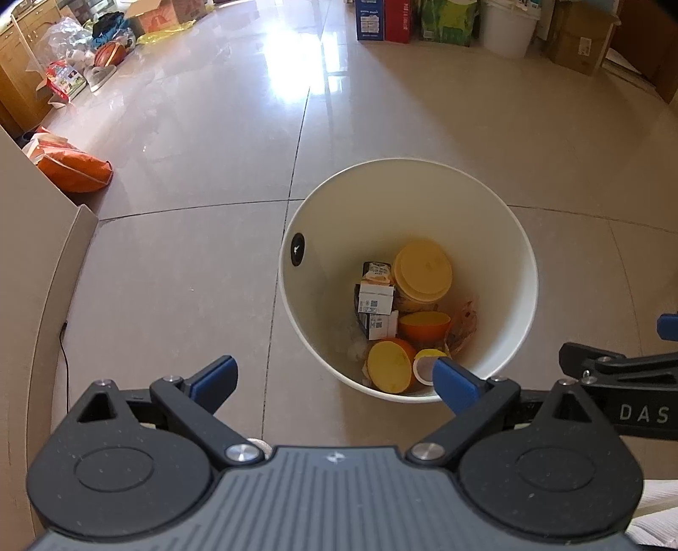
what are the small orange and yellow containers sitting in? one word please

bin

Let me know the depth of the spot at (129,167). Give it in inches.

28.9 inches

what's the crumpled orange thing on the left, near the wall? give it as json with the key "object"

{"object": "bag"}

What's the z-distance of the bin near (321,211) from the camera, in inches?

13.3 inches

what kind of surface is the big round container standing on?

It's standing on a shiny, light-coloured tiled floor.

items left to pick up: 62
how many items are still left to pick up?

There are 62 items left to pick up.

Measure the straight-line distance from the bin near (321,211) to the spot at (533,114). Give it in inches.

34.6 inches

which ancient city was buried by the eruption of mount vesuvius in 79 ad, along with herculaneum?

pompeii

